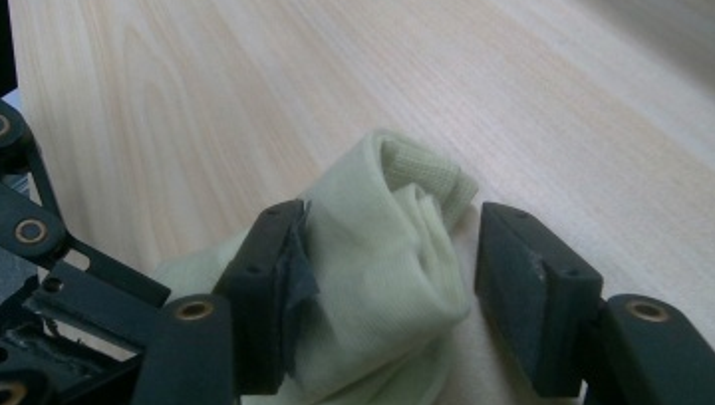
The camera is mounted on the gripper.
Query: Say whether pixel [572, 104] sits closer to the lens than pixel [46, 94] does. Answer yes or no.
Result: yes
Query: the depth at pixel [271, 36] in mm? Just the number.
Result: 178
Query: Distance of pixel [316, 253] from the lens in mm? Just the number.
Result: 87
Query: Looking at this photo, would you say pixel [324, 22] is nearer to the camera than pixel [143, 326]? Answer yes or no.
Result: no
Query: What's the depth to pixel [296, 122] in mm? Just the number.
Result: 154
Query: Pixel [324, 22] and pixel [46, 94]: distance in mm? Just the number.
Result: 144
